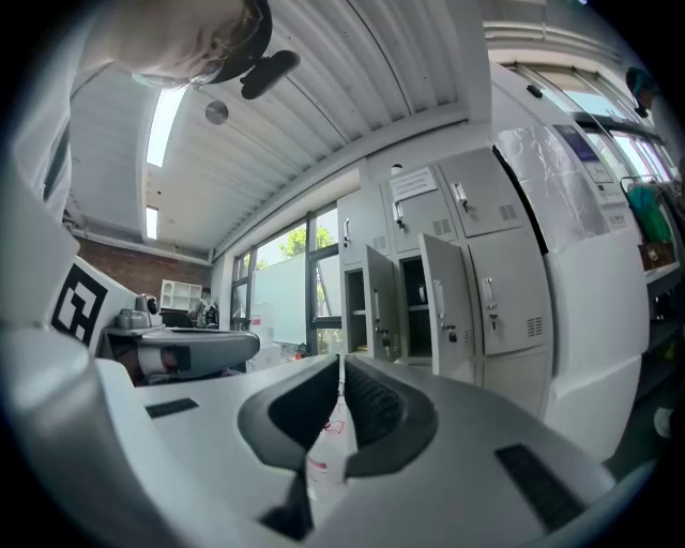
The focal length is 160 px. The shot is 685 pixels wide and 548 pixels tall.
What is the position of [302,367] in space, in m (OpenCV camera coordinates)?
(-0.024, 0.054, 0.085)

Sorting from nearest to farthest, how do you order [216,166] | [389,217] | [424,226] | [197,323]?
[424,226], [389,217], [216,166], [197,323]

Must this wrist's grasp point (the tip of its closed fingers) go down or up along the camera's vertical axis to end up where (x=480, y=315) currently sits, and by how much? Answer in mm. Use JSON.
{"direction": "down", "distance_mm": 92}

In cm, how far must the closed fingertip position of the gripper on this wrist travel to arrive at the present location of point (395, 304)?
58.7

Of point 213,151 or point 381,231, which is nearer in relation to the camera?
point 381,231

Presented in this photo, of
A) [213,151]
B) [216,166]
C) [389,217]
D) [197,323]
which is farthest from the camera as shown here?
[197,323]

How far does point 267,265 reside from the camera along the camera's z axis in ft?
9.19

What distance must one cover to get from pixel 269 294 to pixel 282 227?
116.5 cm

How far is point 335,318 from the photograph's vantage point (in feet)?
5.51

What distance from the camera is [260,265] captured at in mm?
2937

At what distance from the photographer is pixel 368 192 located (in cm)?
84.9

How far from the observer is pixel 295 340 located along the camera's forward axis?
206.7 centimetres

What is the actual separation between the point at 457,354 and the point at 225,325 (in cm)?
407.8

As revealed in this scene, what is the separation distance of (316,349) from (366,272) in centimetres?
169.5

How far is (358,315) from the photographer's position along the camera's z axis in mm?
864

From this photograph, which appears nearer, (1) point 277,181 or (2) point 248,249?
(1) point 277,181

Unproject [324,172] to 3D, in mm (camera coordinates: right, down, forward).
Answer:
(-228, -1203, 1701)

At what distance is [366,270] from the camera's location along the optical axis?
0.50m

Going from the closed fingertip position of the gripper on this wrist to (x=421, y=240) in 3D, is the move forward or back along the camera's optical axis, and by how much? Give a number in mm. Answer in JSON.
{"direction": "forward", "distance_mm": 341}

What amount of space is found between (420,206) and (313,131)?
152.8cm

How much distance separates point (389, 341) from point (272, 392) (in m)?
0.46

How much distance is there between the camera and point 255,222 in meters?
2.48

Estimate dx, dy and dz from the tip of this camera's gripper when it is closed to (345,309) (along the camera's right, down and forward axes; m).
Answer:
(0.012, 0.122, 0.697)

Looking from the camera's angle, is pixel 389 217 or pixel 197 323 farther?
pixel 197 323

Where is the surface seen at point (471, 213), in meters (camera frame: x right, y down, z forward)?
(0.525, -0.256, 0.541)

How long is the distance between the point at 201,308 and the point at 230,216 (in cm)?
190.4

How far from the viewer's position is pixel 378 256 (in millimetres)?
584
